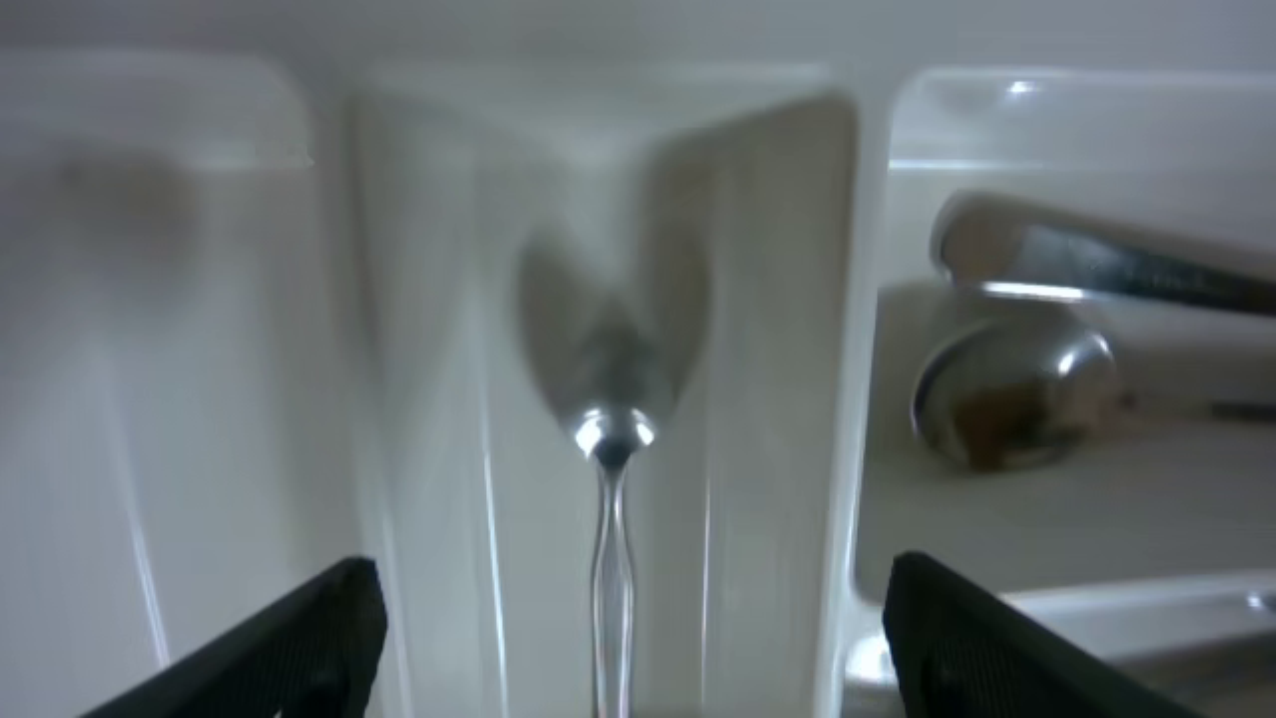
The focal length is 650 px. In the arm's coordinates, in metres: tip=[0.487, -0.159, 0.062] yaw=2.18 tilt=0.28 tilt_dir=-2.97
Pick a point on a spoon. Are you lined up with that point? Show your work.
Spoon: at (623, 389)
Spot straight below the gripper: (604, 448)
Offset right in the picture: about 0.005 m
Offset up in the picture: about 0.014 m
Picture right, in the arm's axes = (cos(yaw), sin(yaw)) = (cos(2.18), sin(2.18)) = (-0.572, 0.820)
Picture up, in the arm's axes = (-sin(yaw), cos(yaw)) = (-0.820, -0.572)
Move = offset right * picture right + offset up * picture up = 0.005 * (-0.572, 0.820) + 0.014 * (-0.820, -0.572) = (-0.014, -0.004) m
Goal = tip + move = (0.487, -0.159) + (-0.014, -0.004) = (0.473, -0.163) m
Length of the move = sqrt((-0.014)^2 + (-0.004)^2) = 0.015 m
Lined up (within 0.02 m)? 0.015 < 0.02, so yes
